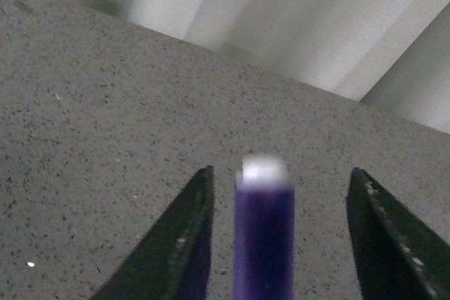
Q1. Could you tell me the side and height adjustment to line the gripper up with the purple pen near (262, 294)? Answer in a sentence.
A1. Relative to where the gripper currently aims, the purple pen lies 0.3 cm left and 2.1 cm down.

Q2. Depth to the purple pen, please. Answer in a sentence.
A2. From the viewpoint of this photo, the purple pen is 10.1 cm away.

